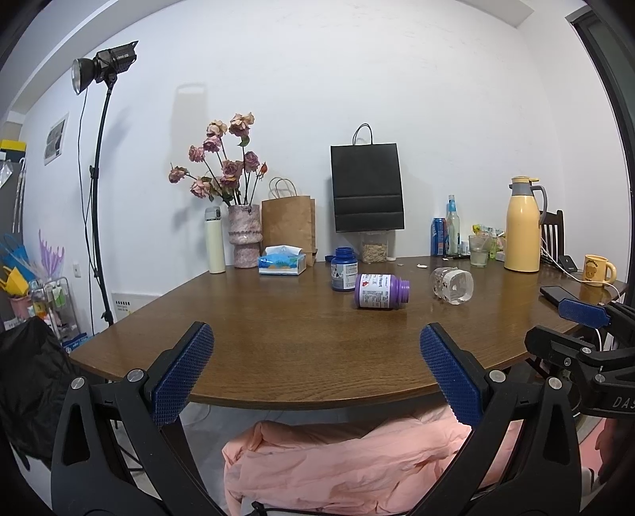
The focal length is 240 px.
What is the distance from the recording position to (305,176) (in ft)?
3.190

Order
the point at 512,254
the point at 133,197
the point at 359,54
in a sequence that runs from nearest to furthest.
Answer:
1. the point at 512,254
2. the point at 359,54
3. the point at 133,197

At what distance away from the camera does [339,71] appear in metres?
0.901

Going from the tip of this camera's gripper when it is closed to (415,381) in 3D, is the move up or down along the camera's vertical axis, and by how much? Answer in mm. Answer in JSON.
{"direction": "down", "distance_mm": 107}

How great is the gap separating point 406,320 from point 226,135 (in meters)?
1.003

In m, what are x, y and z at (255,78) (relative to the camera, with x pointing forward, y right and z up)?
(0.904, -0.278, 0.810)

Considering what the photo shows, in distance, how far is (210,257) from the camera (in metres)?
0.827

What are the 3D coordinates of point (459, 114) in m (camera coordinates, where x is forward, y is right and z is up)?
(0.918, 0.720, 0.689)

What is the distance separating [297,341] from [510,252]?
74.8cm

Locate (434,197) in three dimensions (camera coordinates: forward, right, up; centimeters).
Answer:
(98.1, 53.3, 24.7)

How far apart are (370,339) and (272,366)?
0.147 metres

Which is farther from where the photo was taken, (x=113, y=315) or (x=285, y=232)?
(x=113, y=315)

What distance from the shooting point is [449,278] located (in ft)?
1.386

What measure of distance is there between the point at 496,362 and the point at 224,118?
121.1 centimetres

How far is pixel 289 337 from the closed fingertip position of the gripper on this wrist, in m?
0.247

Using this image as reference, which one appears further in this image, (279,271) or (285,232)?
(285,232)

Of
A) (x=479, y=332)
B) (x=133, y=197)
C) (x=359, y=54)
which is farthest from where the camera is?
(x=133, y=197)

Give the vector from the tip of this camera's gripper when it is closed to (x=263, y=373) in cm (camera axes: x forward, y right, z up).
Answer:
(13.2, -6.2, -11.0)

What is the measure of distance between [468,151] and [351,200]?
2.263 feet

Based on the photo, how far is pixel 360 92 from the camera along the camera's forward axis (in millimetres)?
916

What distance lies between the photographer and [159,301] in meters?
0.518

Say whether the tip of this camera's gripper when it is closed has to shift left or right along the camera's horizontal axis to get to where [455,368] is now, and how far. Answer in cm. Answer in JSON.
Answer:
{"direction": "right", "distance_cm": 5.2}

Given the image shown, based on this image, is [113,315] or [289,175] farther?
[113,315]

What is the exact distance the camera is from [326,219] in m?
0.998

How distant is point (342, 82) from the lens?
2.983ft

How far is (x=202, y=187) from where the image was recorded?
2.517ft

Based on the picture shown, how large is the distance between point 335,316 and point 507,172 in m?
1.239
